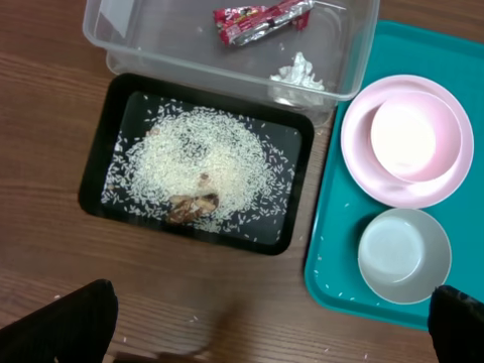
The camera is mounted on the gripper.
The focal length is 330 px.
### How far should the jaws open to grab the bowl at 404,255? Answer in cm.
Maybe 11.5 centimeters.

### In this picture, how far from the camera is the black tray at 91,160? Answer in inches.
I'd say 16.1 inches.

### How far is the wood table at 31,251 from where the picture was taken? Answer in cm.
Around 42.9 centimeters.

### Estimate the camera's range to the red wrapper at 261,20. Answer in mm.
The depth is 423 millimeters.

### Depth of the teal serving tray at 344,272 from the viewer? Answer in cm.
Its depth is about 44.7 centimeters.

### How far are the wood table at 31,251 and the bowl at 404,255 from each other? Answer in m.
It's about 0.501 meters.

